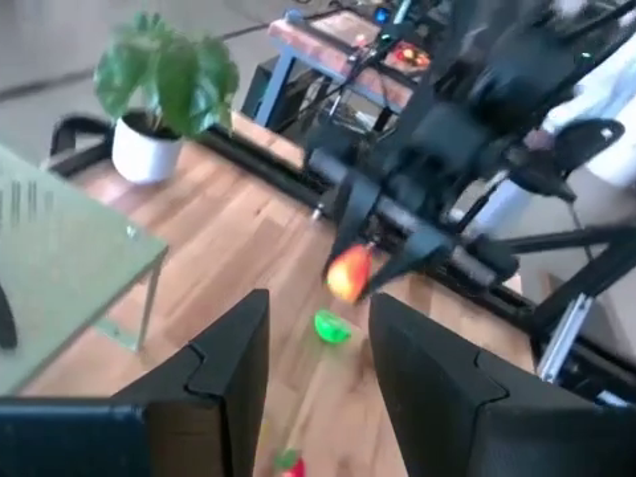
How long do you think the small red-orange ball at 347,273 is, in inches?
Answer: 1.6
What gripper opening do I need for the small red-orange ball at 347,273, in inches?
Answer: 1.1
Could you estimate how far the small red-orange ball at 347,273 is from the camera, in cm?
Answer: 30.1
